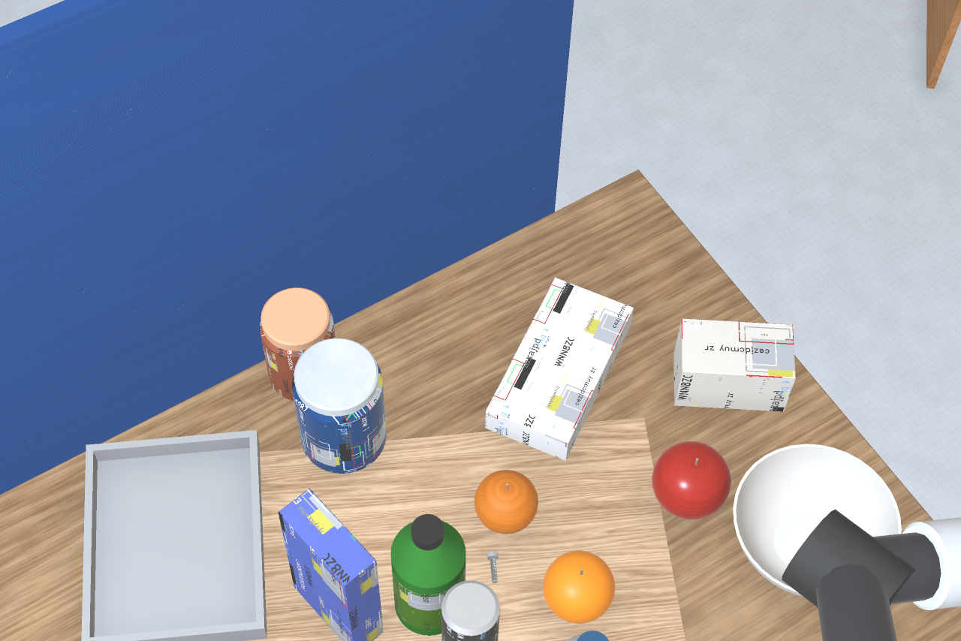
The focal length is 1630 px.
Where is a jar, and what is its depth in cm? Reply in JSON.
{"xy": [292, 332], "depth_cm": 163.7}
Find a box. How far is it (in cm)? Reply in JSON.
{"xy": [733, 365], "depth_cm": 167.8}
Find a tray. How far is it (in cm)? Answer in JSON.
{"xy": [174, 540], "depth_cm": 164.1}
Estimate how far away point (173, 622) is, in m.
1.595
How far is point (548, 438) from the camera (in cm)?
167.4
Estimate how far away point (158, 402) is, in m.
2.030
